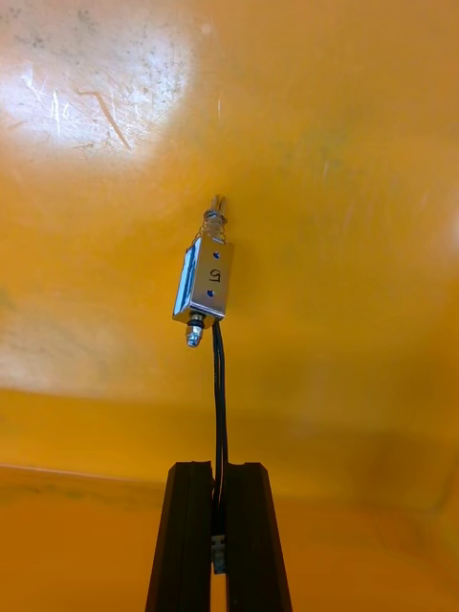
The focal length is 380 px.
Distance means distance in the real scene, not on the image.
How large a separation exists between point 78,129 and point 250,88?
0.220 ft

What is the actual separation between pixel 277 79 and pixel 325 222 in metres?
0.058

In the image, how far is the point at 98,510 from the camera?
0.627 feet

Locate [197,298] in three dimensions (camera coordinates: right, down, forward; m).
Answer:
(-0.007, 0.001, 0.118)

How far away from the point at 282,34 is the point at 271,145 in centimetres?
3.8

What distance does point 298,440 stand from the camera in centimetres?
20.1

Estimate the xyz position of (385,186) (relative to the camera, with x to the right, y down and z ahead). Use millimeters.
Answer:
(69, -46, 155)

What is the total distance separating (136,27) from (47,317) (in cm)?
12.2

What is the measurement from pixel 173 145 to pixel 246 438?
14.7 cm

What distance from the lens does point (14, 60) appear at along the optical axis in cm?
13.4

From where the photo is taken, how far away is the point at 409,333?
0.592 feet

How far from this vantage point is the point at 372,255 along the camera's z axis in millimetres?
166

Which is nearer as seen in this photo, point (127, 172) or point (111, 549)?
point (127, 172)

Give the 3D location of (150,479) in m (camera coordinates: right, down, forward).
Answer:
(-0.038, 0.101, 0.206)

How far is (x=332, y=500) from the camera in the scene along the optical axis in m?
0.217

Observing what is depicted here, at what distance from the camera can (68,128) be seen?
143mm

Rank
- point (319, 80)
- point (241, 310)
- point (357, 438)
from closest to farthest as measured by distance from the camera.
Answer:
point (319, 80) < point (241, 310) < point (357, 438)

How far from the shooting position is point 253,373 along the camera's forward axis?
0.185 m

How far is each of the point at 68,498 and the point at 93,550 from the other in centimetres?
3.1

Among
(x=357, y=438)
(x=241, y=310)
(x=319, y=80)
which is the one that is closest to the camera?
(x=319, y=80)

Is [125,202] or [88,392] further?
[88,392]

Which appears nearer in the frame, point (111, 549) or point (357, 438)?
point (111, 549)

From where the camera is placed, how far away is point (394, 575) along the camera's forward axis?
0.187 metres
